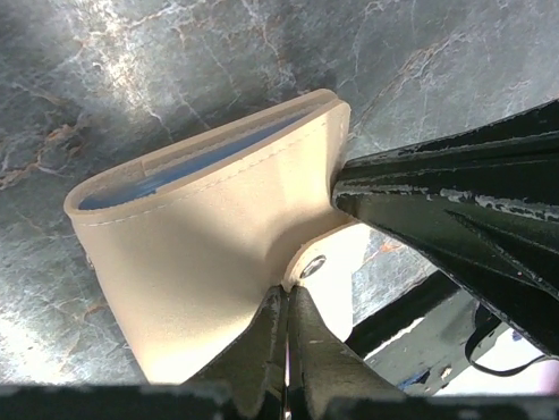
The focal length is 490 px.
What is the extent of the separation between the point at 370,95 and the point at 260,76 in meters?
0.041

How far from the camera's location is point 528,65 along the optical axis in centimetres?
19.2

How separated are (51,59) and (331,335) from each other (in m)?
0.077

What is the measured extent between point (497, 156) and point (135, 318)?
0.098 metres

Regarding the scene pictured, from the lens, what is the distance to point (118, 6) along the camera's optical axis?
0.099m

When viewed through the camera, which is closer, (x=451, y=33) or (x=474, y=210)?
(x=474, y=210)

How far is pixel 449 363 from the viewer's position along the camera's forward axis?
32.1cm

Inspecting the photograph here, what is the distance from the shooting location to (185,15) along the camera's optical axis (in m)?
0.107

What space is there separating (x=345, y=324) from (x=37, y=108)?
13.0 centimetres

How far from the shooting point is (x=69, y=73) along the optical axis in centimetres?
10.0

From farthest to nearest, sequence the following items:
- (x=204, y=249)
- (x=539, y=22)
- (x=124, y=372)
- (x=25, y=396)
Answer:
(x=539, y=22) > (x=124, y=372) > (x=204, y=249) > (x=25, y=396)

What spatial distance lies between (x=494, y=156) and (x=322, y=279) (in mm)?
66

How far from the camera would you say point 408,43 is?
0.149 m

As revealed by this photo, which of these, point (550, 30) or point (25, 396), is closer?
point (25, 396)

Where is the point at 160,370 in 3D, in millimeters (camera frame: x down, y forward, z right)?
(48, 146, -36)

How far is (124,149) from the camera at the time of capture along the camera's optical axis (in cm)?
11.5

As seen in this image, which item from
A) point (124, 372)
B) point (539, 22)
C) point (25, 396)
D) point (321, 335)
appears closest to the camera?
point (25, 396)

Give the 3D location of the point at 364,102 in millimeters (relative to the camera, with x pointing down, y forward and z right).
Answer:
(-33, 152, 26)

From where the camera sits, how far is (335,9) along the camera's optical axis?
0.417 feet

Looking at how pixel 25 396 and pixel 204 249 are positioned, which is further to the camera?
pixel 204 249

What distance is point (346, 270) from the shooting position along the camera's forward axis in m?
0.164

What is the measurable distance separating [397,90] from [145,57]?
83mm

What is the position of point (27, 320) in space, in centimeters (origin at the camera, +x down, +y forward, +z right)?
(2.8, 12.5, -6.4)
